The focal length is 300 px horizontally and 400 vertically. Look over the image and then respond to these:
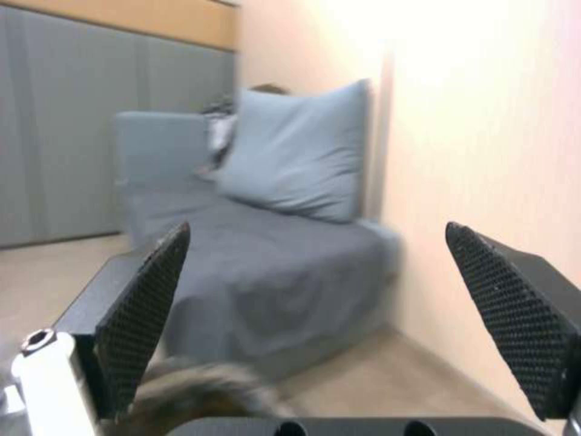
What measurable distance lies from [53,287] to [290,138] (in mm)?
1065

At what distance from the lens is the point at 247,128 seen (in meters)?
1.294

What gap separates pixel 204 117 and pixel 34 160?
0.855 m

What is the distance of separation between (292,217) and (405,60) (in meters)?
0.548

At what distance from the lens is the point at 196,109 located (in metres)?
1.877

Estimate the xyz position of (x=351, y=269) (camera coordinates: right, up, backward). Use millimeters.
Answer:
(181, -112, -861)

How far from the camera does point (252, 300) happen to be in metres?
0.667

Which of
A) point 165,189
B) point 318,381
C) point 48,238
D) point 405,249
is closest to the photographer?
point 318,381

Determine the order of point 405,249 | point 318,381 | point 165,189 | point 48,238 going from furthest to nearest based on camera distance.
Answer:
point 48,238 > point 165,189 > point 405,249 > point 318,381

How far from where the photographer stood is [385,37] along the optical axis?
99.3cm

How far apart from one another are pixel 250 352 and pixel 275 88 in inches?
43.05

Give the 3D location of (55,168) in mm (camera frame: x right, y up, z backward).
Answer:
(-1220, 195, -1533)

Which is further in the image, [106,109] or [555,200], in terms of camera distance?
[106,109]

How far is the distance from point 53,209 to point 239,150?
107.7cm

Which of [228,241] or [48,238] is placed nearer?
[228,241]

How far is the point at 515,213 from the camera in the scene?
2.450ft

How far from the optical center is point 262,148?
1219mm

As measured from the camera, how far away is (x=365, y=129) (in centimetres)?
109.7

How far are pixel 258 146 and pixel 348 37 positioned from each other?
1.556 ft

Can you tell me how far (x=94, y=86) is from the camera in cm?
156.6

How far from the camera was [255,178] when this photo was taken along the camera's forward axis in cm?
118.6

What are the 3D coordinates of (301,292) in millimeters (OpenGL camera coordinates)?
(30, -141, -748)

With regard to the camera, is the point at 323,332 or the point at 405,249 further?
the point at 405,249
